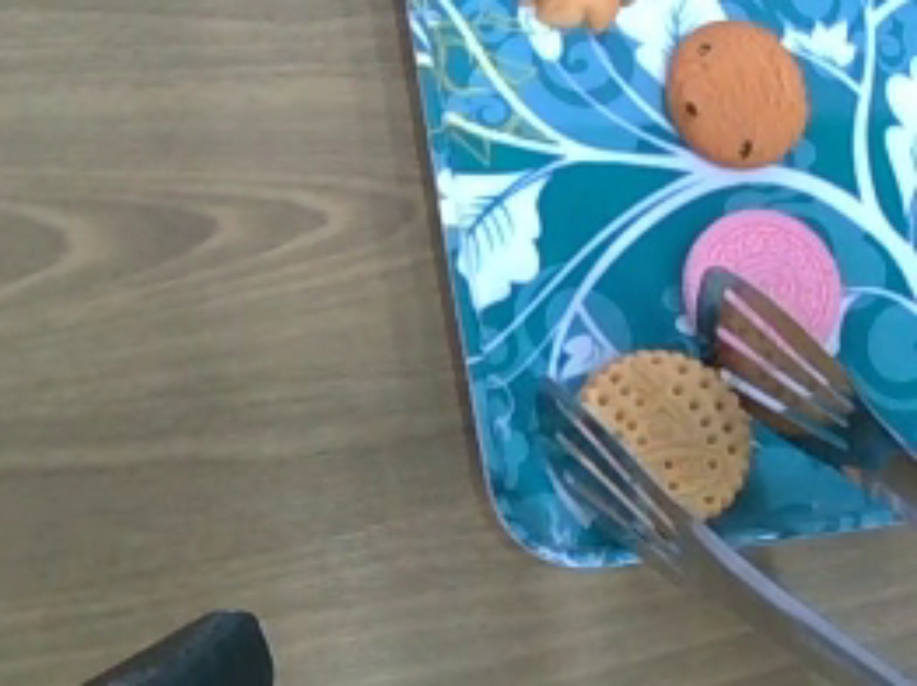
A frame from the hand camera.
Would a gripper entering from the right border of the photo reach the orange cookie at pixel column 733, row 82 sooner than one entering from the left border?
yes
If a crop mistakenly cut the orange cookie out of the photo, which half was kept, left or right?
left
